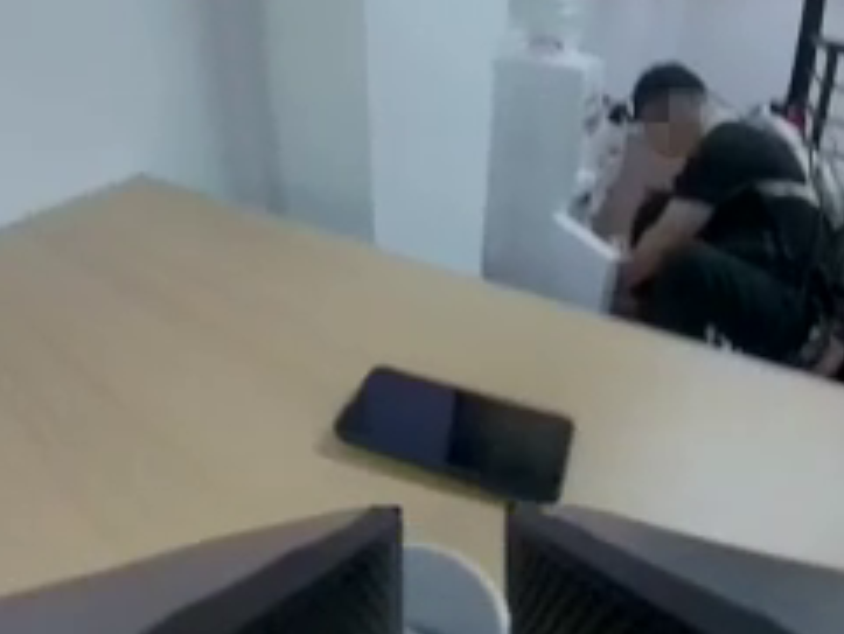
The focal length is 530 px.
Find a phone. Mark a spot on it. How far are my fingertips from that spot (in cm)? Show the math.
Where the fingertips would meet: pixel (466, 503), depth ≈ 11.0 cm
Phone: pixel (499, 446), depth ≈ 33.3 cm
Ahead = object depth − fingertip depth = 33.3 − 11.0 = 22.3 cm
Right of the fingertips ≈ 3.7 cm
Down from the fingertips ≈ 6.8 cm
Distance = √(ahead² + right² + down²) = √(22.3² + 3.7² + 6.8²) = 23.6 cm
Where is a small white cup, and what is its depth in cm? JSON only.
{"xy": [450, 600], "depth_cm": 19.1}
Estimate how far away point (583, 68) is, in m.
1.353
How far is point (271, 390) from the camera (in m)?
0.382
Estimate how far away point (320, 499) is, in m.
0.301
